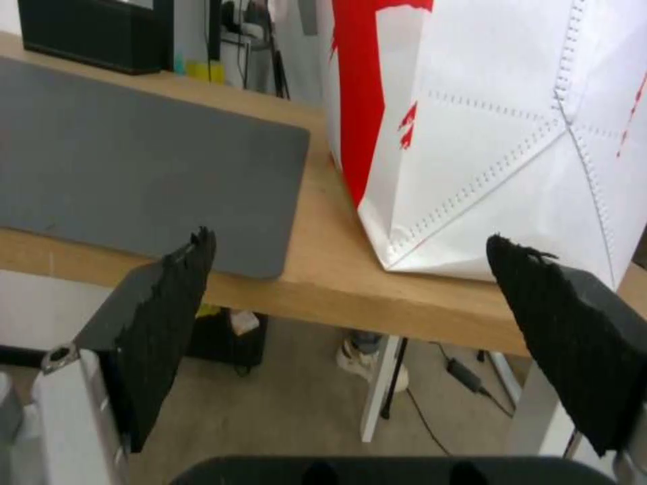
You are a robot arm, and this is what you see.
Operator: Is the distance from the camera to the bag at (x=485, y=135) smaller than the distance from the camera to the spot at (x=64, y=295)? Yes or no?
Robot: Yes
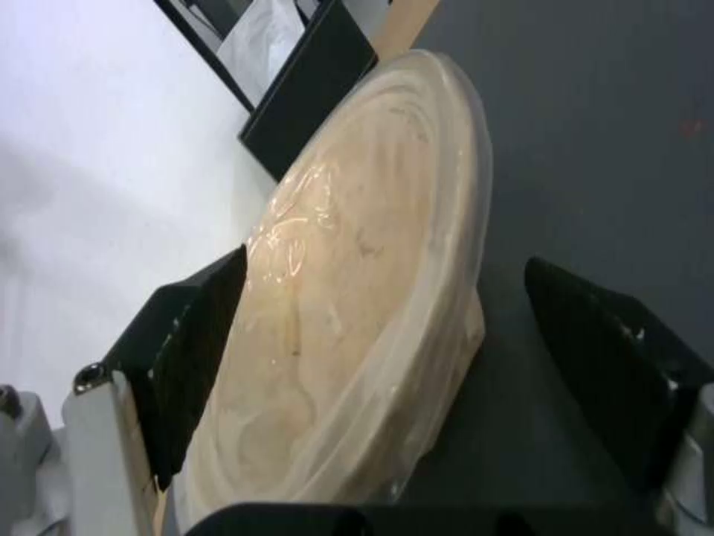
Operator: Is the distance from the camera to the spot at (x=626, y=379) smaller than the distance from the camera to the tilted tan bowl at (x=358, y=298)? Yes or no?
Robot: Yes
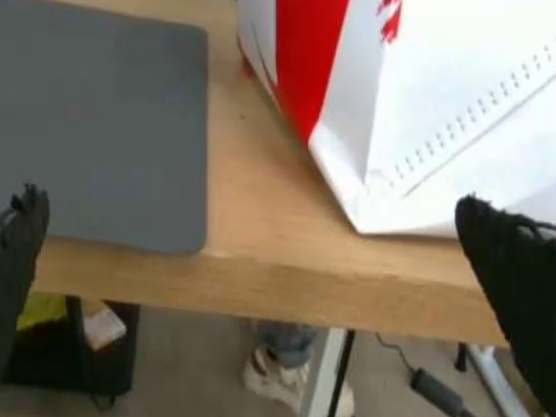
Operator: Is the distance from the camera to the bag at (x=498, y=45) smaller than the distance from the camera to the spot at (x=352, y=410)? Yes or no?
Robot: Yes
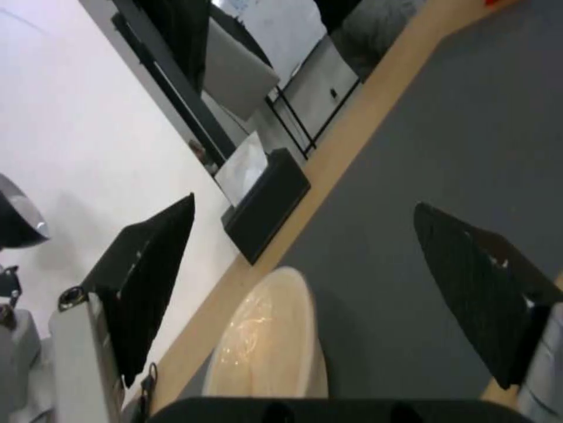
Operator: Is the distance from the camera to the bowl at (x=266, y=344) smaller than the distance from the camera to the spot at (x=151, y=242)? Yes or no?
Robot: No
